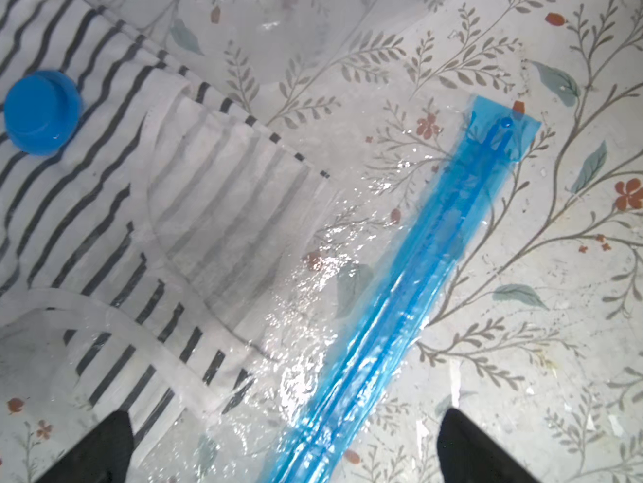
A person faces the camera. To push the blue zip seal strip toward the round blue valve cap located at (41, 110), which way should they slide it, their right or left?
Right
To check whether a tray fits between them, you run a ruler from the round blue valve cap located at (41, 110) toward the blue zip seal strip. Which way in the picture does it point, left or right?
Right
